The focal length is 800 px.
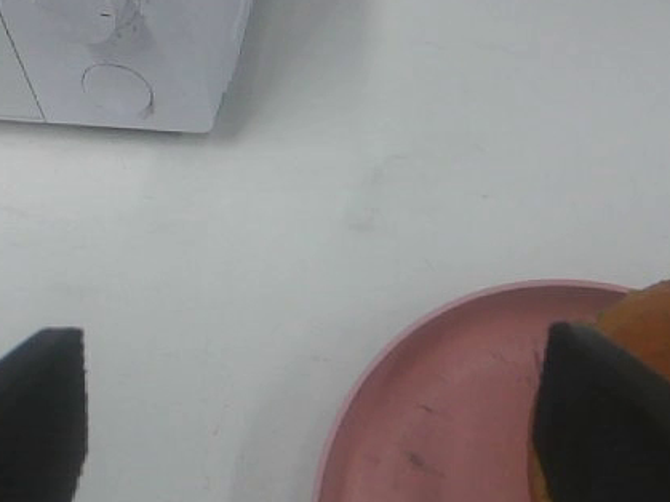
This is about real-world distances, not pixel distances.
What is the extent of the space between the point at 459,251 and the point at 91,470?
19.6cm

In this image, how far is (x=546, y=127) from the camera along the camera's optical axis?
17.72 inches

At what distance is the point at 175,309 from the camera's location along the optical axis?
0.381 metres

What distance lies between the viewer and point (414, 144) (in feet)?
1.448

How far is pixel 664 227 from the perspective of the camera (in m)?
0.410

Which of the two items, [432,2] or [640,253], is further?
[432,2]

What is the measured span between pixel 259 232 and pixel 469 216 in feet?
0.354

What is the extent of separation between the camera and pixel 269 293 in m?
0.386

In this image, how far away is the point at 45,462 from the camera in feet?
0.344

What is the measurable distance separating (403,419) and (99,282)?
16.0 centimetres

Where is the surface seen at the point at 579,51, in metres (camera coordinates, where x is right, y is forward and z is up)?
(0.150, 0.486, 0.122)

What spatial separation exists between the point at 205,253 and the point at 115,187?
67mm

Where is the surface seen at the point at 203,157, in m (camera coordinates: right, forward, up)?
(-0.072, 0.436, 0.052)

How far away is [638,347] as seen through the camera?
0.265 m

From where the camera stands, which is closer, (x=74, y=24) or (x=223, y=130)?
(x=74, y=24)

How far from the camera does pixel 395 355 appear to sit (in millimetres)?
338

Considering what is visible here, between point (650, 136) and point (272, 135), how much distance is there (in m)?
0.209

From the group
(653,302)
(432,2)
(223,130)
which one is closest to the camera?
(653,302)

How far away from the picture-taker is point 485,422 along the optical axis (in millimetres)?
347

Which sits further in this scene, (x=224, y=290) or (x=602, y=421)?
(x=224, y=290)

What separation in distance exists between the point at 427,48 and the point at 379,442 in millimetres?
254

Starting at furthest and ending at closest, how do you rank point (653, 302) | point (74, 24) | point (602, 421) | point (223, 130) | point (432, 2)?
point (432, 2), point (223, 130), point (74, 24), point (653, 302), point (602, 421)

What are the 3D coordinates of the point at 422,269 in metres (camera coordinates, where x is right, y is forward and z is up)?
(0.043, 0.394, -0.009)
